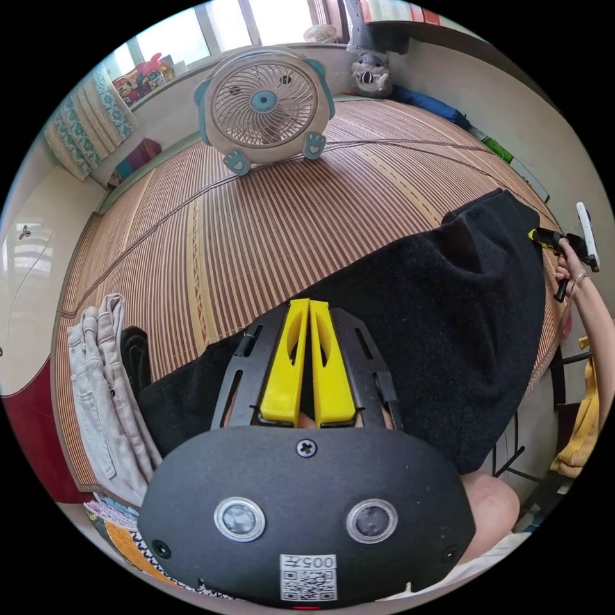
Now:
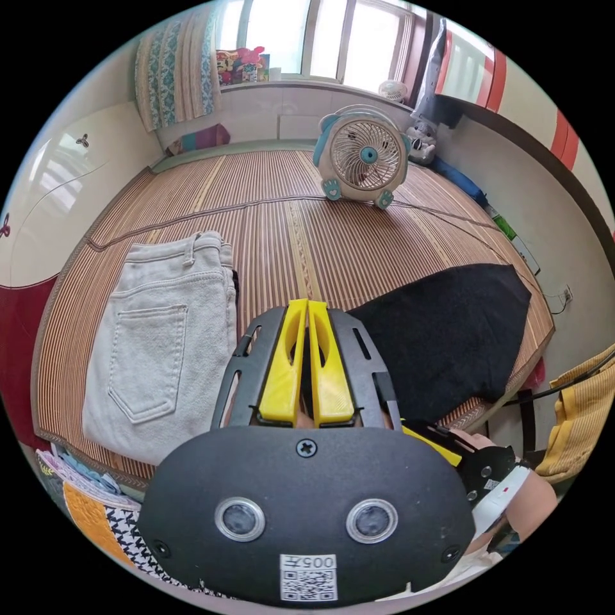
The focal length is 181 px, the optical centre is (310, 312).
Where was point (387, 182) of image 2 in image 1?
[307, 122]
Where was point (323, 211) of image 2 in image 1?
[231, 194]
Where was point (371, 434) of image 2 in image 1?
on the gripper
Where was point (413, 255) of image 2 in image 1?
[363, 212]
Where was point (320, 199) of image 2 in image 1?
[232, 179]
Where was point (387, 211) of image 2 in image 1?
[323, 159]
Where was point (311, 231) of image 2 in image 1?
[211, 232]
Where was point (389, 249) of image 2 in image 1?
[321, 215]
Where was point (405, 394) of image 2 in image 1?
hidden
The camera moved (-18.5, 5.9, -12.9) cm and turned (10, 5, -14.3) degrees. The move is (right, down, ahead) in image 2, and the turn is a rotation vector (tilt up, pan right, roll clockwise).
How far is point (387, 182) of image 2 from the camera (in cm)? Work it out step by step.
Same point in image 1: (307, 122)
Lens distortion: too large to triangulate
Estimated depth ≈ 47.2 cm
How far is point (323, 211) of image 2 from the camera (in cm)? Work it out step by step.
Same point in image 1: (231, 194)
Lens distortion: too large to triangulate
Estimated depth ≈ 49.9 cm
